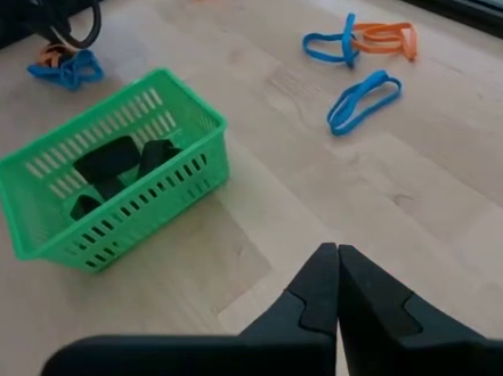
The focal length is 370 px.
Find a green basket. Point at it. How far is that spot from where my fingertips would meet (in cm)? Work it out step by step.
Where the fingertips would meet: pixel (342, 257), depth ≈ 10.9 cm
Green basket: pixel (155, 111), depth ≈ 32.2 cm
Ahead = object depth − fingertip depth = 32.2 − 10.9 = 21.3 cm
Right of the fingertips ≈ -14.2 cm
Down from the fingertips ≈ -9.1 cm
Total distance = √(ahead² + right² + down²) = √(21.3² + (-14.2)² + (-9.1)²) = 27.2 cm
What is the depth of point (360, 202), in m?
0.264
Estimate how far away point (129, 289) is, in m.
0.254
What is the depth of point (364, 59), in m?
0.362
